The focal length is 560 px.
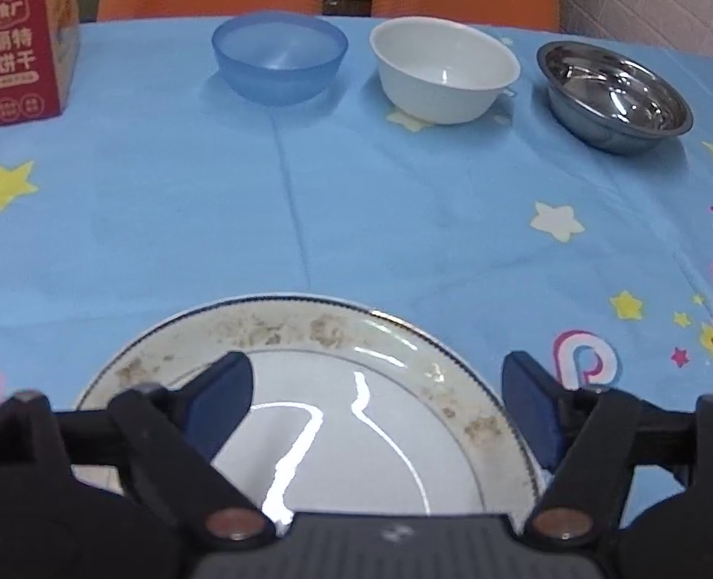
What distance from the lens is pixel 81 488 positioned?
68 mm

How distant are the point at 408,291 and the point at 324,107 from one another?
0.585ft

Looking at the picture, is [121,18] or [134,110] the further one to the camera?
[121,18]

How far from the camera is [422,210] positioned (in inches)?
13.40

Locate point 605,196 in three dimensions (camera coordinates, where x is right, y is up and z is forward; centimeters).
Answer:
(18.3, 6.6, 37.6)

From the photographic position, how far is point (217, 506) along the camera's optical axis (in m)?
0.069

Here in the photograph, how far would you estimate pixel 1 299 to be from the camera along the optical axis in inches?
10.01

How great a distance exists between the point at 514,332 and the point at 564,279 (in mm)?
58

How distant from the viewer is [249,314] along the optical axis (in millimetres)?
232

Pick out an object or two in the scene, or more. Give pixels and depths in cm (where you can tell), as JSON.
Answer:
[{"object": "plates", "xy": [310, 400], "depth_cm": 23.4}, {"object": "bowls", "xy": [443, 80]}]

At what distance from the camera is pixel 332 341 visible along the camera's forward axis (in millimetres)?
239

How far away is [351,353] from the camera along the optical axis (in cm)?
23.9

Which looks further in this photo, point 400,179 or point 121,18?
point 121,18

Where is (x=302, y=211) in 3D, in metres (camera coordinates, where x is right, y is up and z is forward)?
(-0.032, 0.046, 0.327)

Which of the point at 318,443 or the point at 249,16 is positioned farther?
the point at 249,16

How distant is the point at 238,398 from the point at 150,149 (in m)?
0.267

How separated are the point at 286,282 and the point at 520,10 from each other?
0.907 meters

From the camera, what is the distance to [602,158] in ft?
1.339
